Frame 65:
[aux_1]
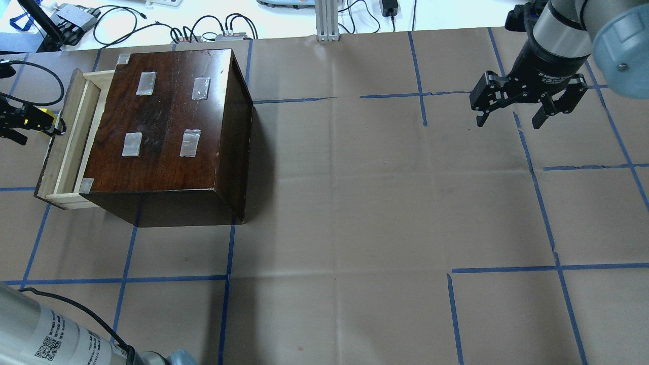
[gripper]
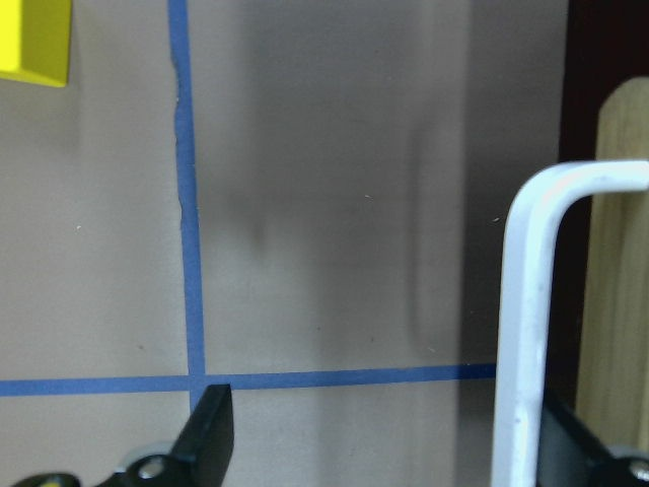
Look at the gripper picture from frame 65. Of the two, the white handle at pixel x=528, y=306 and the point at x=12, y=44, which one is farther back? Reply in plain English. In terms of distance to the camera, between the white handle at pixel x=528, y=306 and the point at x=12, y=44 the larger belongs to the point at x=12, y=44.
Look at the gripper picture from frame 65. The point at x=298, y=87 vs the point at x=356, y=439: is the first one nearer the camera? Yes.
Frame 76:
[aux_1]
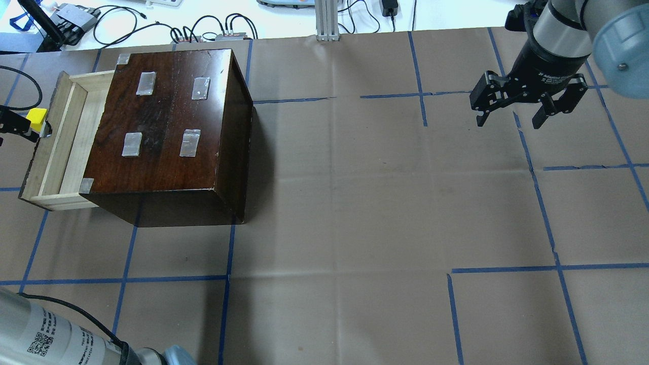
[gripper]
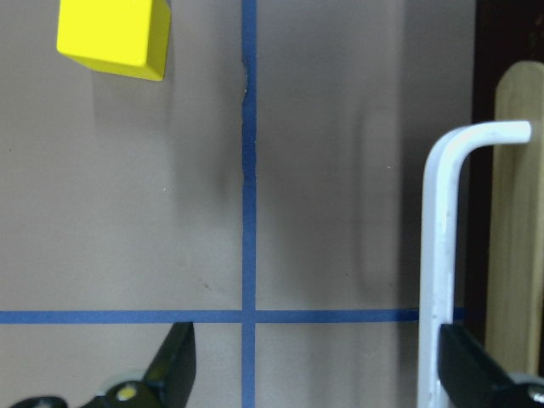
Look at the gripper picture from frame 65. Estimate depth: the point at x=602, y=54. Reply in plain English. The photo places the point at x=602, y=54 at a depth of 274 mm.
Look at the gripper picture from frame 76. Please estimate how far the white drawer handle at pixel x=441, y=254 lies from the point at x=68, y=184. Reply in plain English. Measured in 3D, the distance from the white drawer handle at pixel x=441, y=254 to the point at x=68, y=184 is 245 mm.
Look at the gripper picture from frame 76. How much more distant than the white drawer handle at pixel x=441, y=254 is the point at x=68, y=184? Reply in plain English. The distance from the camera to the point at x=68, y=184 exceeds that to the white drawer handle at pixel x=441, y=254 by 137 mm.
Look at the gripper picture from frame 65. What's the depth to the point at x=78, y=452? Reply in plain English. Seen from the camera, the point at x=78, y=452 lies at a depth of 283 mm.
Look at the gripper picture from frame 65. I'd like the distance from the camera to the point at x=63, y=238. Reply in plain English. From the lens, the point at x=63, y=238 is about 259 mm away.
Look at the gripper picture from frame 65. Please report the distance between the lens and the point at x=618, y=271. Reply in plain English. Relative to the camera, the point at x=618, y=271 sits at a depth of 166 mm.
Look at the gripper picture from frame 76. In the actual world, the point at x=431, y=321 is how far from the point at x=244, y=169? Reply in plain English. distance from the point at x=431, y=321 to the point at x=244, y=169 is roughly 172 mm
